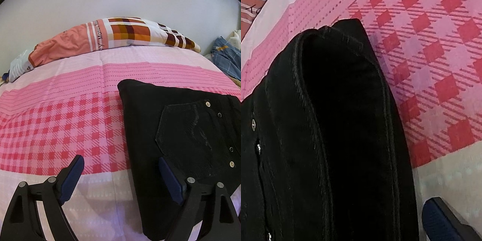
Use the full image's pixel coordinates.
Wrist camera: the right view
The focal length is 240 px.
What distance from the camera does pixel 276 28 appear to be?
0.343m

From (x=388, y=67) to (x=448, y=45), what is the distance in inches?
1.77

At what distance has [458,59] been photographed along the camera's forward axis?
121 millimetres

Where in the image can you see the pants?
(325, 179)

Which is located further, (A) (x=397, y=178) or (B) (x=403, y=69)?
(B) (x=403, y=69)

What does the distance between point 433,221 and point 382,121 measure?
0.183 ft

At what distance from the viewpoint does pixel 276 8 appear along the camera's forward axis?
379mm

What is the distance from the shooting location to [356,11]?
199 mm

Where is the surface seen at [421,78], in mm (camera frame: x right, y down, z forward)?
(36, -24, 136)

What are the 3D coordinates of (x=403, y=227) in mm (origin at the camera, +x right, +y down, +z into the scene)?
(22, 52, 106)

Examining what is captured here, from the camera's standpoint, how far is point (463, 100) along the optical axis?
11.4 centimetres

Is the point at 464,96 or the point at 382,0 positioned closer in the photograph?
the point at 464,96

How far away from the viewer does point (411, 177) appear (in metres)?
0.119

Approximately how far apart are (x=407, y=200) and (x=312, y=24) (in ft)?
0.732

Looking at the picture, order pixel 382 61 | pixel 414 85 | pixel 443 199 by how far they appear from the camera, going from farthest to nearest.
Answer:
pixel 382 61, pixel 414 85, pixel 443 199

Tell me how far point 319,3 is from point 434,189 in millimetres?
243

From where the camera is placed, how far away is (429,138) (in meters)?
0.123

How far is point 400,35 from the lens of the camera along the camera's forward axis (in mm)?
155
